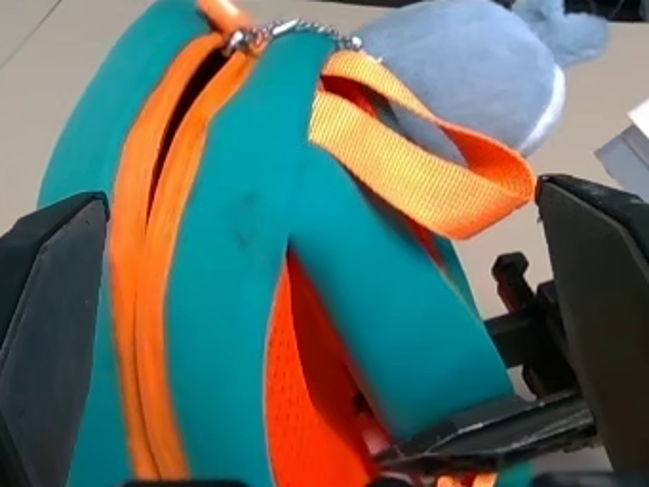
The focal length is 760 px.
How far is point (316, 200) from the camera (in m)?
0.204
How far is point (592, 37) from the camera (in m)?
0.280
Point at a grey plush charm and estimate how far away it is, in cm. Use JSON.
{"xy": [482, 63], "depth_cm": 26.9}
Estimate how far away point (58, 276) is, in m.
0.098
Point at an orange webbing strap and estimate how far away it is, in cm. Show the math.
Position in the image: (455, 198)
Opposite edges: (320, 91), (506, 213)
Size in the image = sqrt((506 - 320)^2 + (213 - 91)^2) = 222 px
Real size ≈ 6.5 cm
Depth = focal length * real size / size in the image = 760 * 6.5 / 222 = 22.3 cm
